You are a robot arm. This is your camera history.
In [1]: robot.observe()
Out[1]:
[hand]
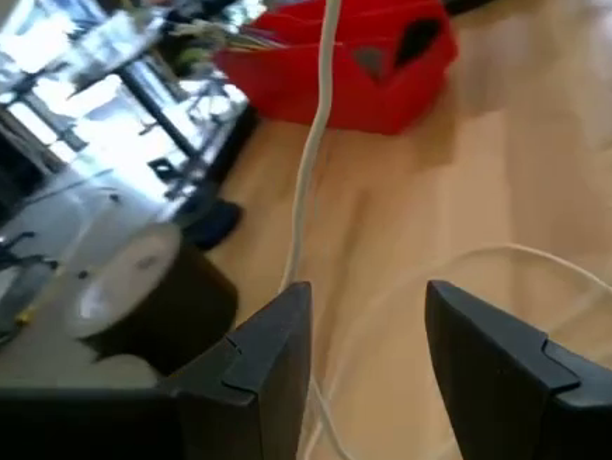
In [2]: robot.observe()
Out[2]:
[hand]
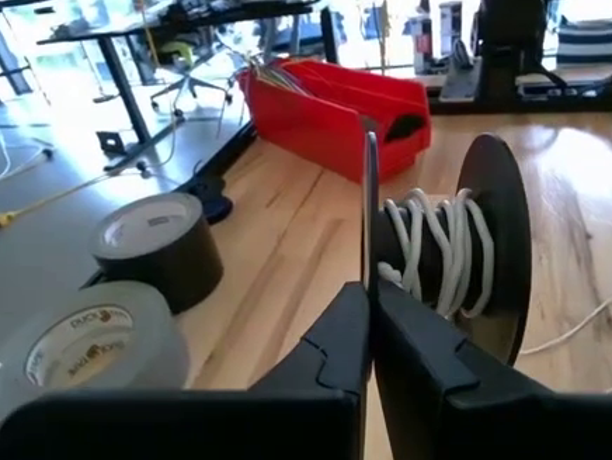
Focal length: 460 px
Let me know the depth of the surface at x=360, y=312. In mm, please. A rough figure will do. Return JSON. {"answer_mm": 85}
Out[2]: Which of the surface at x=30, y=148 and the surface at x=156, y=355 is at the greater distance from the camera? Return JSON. {"answer": "surface at x=30, y=148"}
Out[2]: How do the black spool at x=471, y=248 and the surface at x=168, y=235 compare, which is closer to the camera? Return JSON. {"answer": "black spool at x=471, y=248"}
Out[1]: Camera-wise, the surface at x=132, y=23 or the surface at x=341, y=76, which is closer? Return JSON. {"answer": "surface at x=341, y=76"}
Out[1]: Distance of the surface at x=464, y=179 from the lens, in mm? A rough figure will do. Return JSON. {"answer_mm": 332}
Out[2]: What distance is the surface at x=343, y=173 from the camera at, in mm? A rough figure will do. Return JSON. {"answer_mm": 578}
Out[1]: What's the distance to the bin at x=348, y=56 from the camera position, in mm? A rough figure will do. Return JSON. {"answer_mm": 365}
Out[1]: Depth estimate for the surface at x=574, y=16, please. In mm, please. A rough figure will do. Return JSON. {"answer_mm": 409}
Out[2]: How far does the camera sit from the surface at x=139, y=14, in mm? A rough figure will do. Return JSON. {"answer_mm": 2363}
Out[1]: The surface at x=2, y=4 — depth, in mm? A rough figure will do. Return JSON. {"answer_mm": 3712}
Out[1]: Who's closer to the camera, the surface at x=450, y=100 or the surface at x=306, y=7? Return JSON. {"answer": "surface at x=450, y=100"}
